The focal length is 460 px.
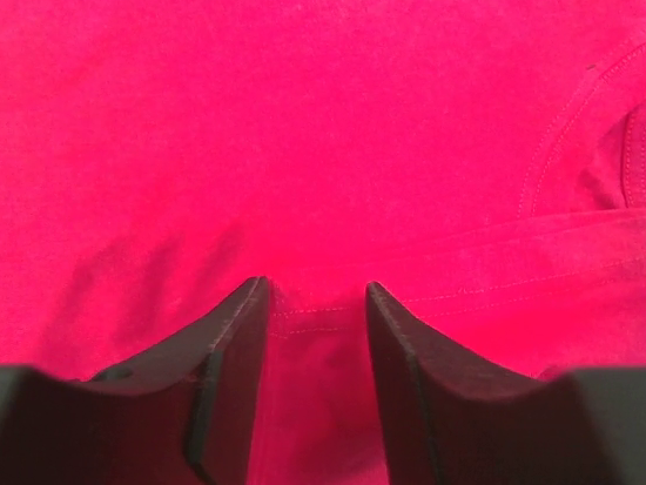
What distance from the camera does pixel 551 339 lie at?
0.179m

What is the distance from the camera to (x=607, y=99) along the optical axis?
0.183 m

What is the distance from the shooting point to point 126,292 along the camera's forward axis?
0.146m

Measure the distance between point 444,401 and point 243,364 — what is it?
0.199 ft

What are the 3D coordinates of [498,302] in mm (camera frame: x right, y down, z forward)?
(66, 22, 173)

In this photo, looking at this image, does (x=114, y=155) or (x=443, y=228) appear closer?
(x=114, y=155)

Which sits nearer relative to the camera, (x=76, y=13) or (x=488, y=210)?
(x=76, y=13)

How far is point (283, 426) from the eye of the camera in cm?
15.8

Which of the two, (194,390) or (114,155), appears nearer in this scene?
(194,390)

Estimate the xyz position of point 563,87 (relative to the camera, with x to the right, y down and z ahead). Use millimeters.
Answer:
(94, -60, 178)

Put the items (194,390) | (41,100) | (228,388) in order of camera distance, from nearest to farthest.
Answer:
1. (194,390)
2. (228,388)
3. (41,100)

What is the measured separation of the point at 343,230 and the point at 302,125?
39 mm

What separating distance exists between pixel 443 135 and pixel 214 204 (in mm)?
86

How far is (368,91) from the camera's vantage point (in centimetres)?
16.2

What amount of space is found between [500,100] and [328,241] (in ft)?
0.279

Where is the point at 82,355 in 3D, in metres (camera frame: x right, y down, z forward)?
(-0.076, 0.036, 0.144)

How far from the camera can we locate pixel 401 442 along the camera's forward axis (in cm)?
8.9

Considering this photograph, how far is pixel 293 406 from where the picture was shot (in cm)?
15.8

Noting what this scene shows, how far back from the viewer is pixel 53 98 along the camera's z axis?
5.52 inches

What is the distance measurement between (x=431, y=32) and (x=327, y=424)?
145 millimetres

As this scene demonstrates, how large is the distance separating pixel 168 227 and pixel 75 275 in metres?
0.032

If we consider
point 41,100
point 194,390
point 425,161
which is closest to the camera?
point 194,390

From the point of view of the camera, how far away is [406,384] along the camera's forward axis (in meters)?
0.083
